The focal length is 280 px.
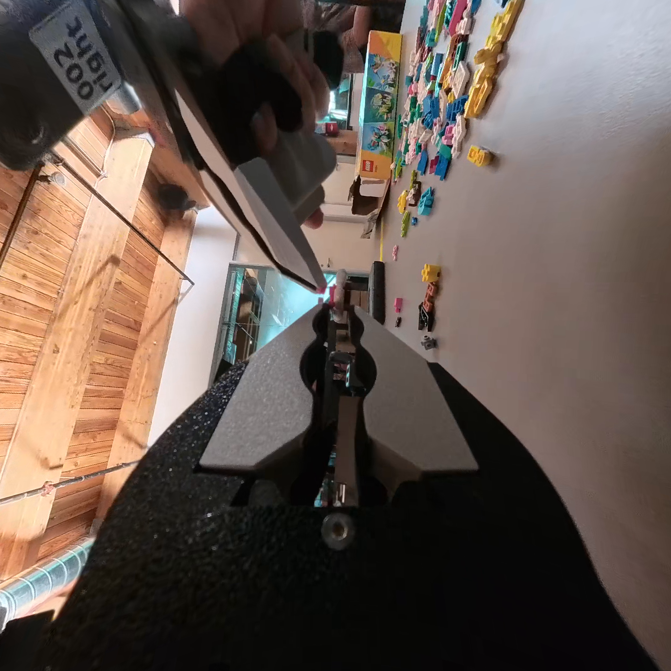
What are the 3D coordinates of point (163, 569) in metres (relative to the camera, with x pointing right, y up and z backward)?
(-0.027, -0.037, -0.045)

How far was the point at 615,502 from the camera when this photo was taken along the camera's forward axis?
0.086 meters

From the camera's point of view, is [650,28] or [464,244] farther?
[464,244]

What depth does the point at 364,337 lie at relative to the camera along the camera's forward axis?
4.24 inches

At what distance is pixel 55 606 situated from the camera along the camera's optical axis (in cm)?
217.3

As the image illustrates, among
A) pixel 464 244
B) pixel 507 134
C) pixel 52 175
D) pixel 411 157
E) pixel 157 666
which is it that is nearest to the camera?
pixel 157 666

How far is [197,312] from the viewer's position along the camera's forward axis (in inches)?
162.67

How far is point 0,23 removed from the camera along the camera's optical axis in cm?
11.2

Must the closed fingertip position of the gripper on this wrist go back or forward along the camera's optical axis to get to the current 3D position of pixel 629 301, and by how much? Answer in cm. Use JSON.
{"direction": "back", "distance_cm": 6.6}

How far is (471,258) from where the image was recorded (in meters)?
0.190

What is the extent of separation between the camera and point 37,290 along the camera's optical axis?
8.342ft

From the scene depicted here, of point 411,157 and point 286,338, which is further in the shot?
point 411,157

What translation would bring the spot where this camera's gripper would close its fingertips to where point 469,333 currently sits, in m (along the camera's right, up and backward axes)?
(0.088, -0.014, -0.033)

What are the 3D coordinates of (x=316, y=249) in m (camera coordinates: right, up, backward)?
(-0.305, 1.375, -4.510)

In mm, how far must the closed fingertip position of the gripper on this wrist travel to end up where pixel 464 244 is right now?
116

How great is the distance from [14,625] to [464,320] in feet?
3.021

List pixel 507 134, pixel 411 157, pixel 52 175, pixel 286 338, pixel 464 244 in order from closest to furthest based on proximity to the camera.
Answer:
1. pixel 286 338
2. pixel 507 134
3. pixel 464 244
4. pixel 411 157
5. pixel 52 175

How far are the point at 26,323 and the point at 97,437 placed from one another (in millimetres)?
1565

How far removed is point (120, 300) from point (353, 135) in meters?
3.501

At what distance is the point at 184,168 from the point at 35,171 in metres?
1.756

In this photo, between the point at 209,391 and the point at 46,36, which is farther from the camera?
the point at 46,36

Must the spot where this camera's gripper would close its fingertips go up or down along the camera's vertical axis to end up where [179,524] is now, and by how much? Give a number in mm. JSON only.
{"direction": "down", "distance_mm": 51}

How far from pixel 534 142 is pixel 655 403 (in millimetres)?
126

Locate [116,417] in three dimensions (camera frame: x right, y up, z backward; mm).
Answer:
(-2792, -1039, -3584)

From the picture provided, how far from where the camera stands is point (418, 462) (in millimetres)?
65

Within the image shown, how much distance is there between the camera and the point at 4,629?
0.509m

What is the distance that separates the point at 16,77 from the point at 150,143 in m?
4.355
